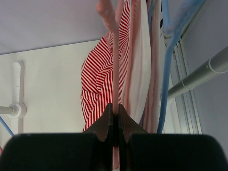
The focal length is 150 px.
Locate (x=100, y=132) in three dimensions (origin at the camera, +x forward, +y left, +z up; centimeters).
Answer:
(7.9, 0.7, -2.5)

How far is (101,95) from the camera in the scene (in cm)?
47.6

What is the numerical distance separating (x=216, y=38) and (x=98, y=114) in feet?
1.27

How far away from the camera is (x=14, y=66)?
1.833 feet

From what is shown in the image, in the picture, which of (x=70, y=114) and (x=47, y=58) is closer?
(x=70, y=114)

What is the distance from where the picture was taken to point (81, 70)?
0.55 m

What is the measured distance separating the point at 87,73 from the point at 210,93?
1.275 ft

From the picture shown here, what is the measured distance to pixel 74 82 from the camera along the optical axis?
54.2 centimetres

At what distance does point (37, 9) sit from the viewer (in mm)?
387

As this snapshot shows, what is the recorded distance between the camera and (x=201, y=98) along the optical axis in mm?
462

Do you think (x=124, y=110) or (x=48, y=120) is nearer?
(x=124, y=110)

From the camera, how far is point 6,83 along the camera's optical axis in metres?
0.57

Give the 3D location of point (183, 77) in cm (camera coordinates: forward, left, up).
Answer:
(52.0, -25.1, 3.0)

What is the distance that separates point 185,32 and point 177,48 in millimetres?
59

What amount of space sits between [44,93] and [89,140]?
0.57 meters

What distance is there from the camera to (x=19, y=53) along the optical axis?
1.942 feet

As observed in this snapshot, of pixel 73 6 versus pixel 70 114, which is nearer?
pixel 73 6
